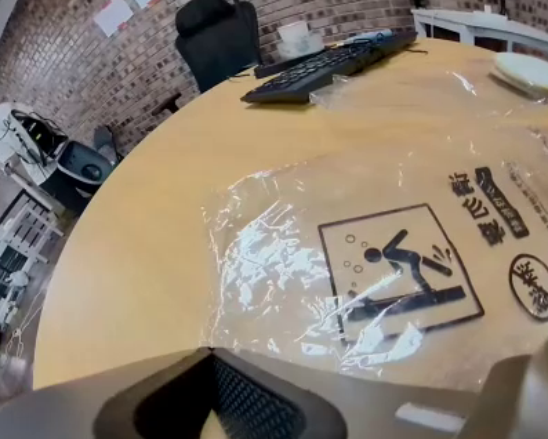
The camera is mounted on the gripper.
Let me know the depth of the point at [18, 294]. ~151.4 centimetres.
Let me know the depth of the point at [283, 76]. ~32.6 centimetres.
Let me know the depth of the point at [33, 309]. ~125.0 centimetres.
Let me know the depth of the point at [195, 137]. ~33.5 centimetres.
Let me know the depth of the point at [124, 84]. ~140.8 centimetres.
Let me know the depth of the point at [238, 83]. ~49.9 centimetres.
